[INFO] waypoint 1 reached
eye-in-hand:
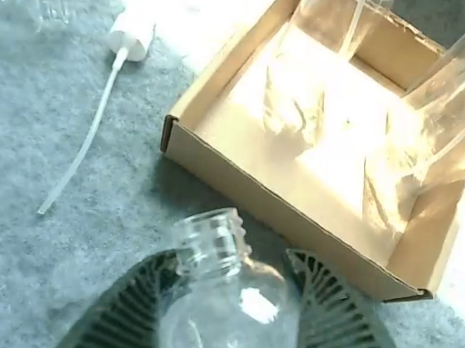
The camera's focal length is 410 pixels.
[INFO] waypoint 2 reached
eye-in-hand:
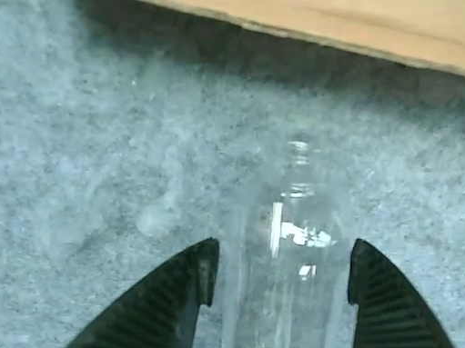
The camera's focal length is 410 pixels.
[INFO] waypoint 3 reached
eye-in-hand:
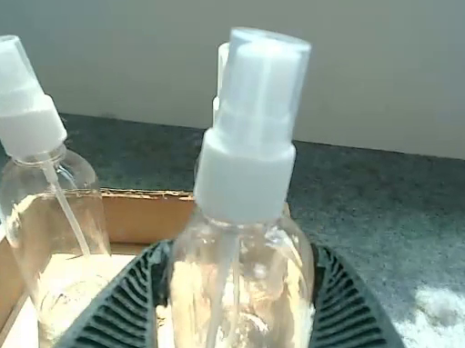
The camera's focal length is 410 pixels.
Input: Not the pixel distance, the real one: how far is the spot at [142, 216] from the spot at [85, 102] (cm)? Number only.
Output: 18.4
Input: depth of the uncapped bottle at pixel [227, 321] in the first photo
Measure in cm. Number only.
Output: 11.6
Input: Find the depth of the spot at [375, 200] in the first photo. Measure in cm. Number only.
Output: 24.7
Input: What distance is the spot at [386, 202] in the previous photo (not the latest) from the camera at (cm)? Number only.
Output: 14.3
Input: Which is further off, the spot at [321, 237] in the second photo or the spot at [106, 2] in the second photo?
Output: spot at [321, 237] in the second photo
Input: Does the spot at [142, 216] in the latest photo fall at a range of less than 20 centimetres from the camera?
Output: No
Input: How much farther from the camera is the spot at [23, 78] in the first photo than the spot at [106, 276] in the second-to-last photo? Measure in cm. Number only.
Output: 5.7
